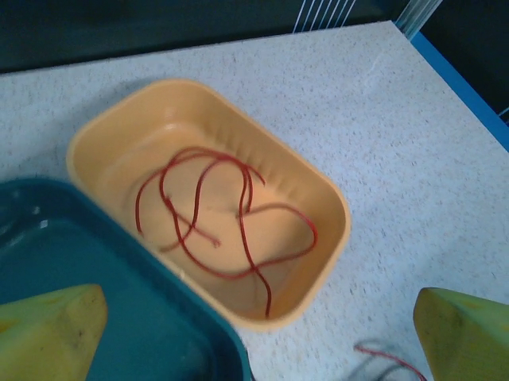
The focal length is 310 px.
Say how far the tool tip is from the orange tray at <334, 206>.
A. 0.057 meters B. 0.224 meters C. 0.444 meters D. 0.113 meters
B. 0.224 meters
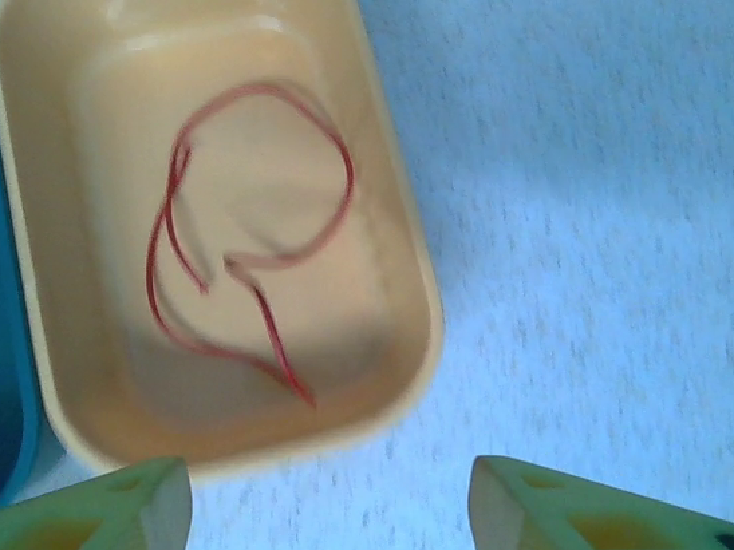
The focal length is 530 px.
Say how far the tool tip is from the yellow tray at <414, 230>.
A. 0.210 meters B. 0.143 meters
B. 0.143 meters
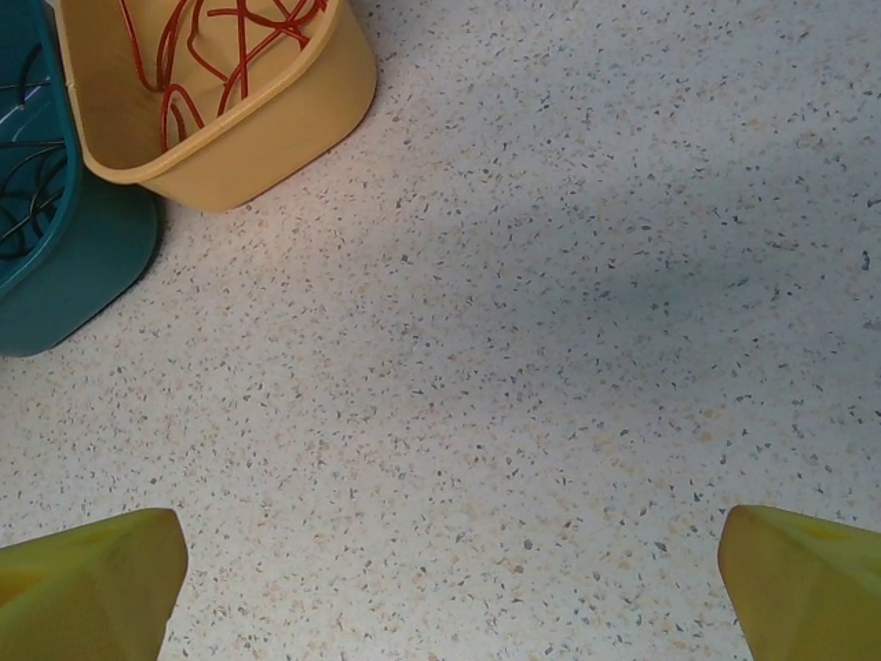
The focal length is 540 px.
Say how far the tool tip is from the yellow tray at <277, 124>.
A. 0.072 meters B. 0.130 meters C. 0.417 meters D. 0.232 meters
D. 0.232 meters
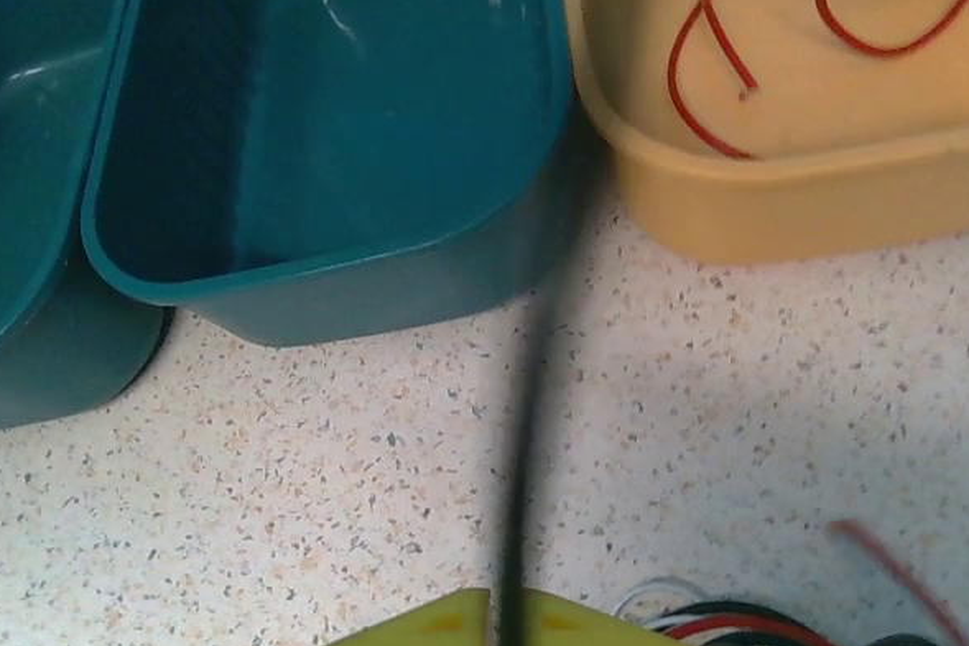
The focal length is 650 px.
Say how far the tool tip is from the teal bin at <324, 147>.
A. 0.345 meters B. 0.484 meters C. 0.246 meters D. 0.679 meters
C. 0.246 meters
